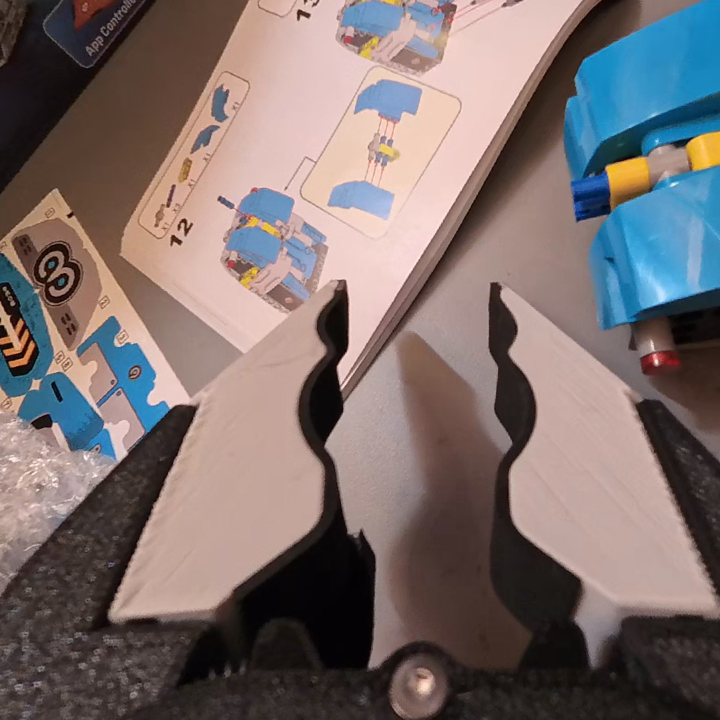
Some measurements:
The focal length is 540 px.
Input: Is the spot at pixel (402, 625) in excess of 30 cm from the lens?
Output: No
Input: Camera-to-spot at pixel (79, 70) range (cm)? A rough figure will do.
Output: Roughly 27 cm
Input: From where the camera stands, is the spot at pixel (224, 446) or the spot at pixel (148, 82) closer?
Output: The spot at pixel (224, 446)
Input: How far is the spot at pixel (224, 670) from me, looking through this camera (cm)? A rough figure will do.
Output: Roughly 7 cm
Input: What's the depth to the spot at pixel (598, 417) (cm)? A rough figure will do.
Output: Roughly 9 cm
